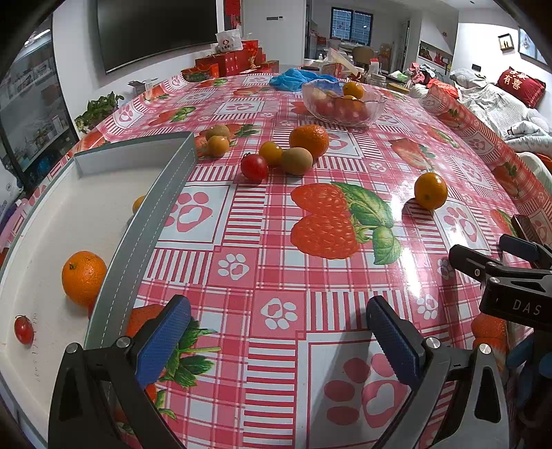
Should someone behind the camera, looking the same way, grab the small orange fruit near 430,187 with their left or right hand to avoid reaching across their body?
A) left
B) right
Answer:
B
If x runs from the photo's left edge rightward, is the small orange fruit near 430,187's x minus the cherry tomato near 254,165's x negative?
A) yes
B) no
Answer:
B
